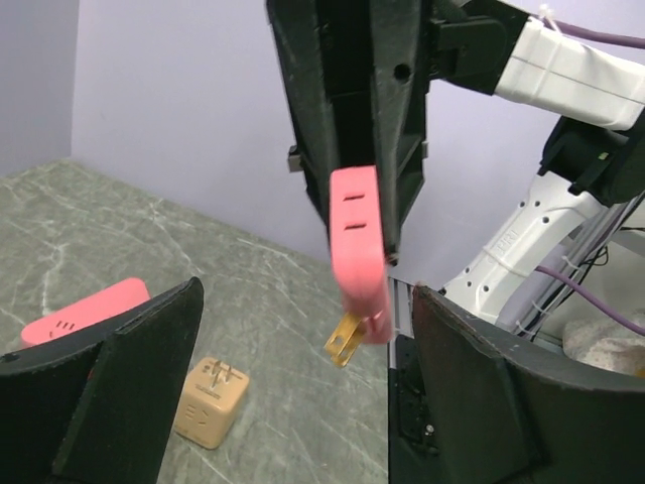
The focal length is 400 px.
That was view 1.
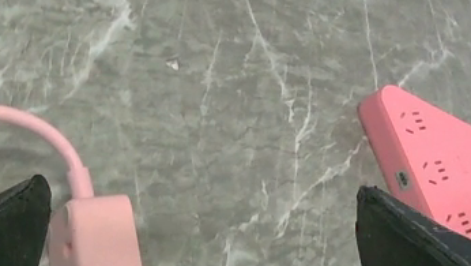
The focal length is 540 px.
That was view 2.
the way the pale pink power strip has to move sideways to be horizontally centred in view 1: right.
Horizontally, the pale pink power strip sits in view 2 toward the right.
